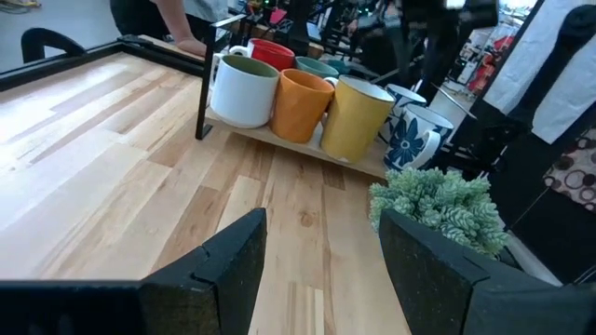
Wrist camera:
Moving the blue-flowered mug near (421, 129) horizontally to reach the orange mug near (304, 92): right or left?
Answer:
left
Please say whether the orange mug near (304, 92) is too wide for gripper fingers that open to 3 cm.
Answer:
yes
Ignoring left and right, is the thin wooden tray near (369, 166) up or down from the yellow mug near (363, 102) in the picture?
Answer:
down
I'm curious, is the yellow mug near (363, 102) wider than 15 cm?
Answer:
no
